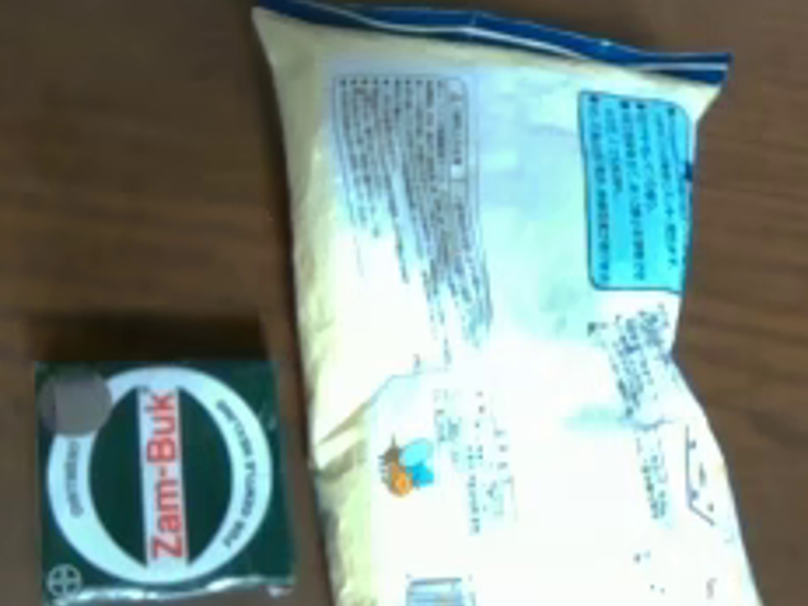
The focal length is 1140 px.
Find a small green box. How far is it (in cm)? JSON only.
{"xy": [162, 429], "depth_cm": 29.5}
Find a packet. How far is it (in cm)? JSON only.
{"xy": [550, 604], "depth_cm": 30.2}
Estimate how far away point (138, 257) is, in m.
0.324
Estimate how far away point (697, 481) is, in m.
0.306
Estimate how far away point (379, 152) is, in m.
0.297
